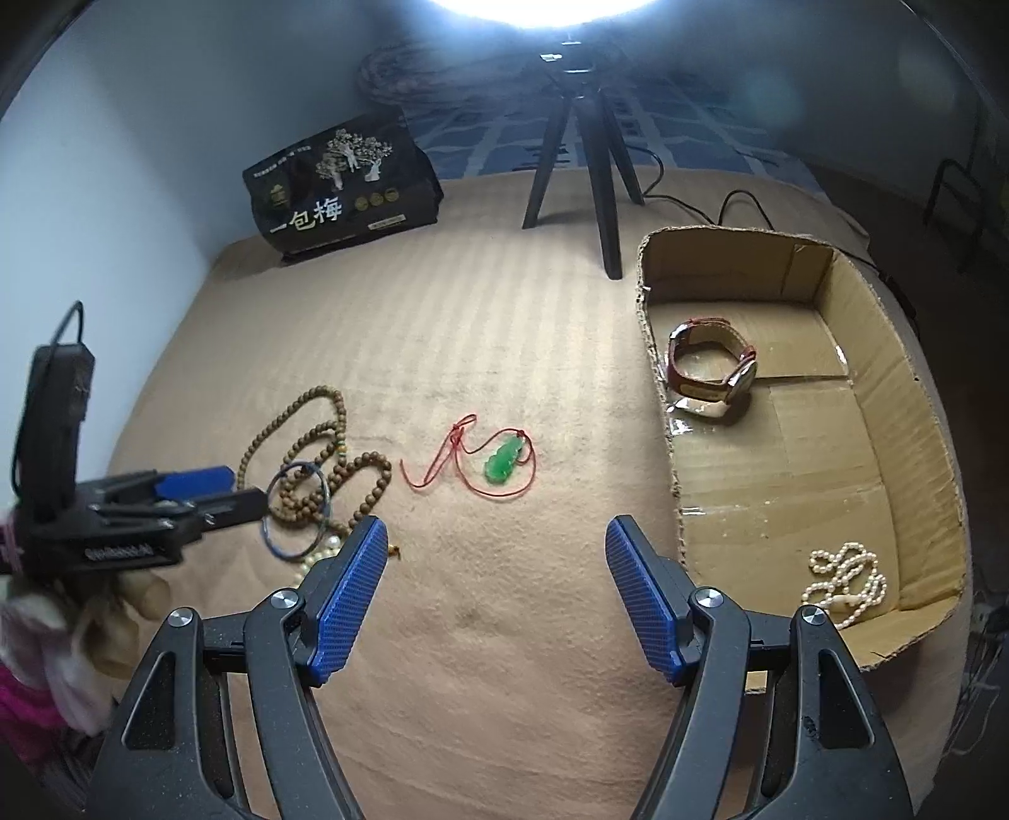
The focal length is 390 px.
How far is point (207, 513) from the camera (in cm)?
14.5
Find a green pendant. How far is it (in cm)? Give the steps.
Pixel: (503, 464)
Edges: (488, 482), (522, 437)
Span in pixels = sqrt((522 - 488)**2 + (482 - 437)**2) = 56 px
Real span ~ 3.4 cm
Distance from the camera = focal length * real span / span in pixels = 390 * 3.4 / 56 = 23.7 cm
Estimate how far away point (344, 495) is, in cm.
24.6
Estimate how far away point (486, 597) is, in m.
0.193
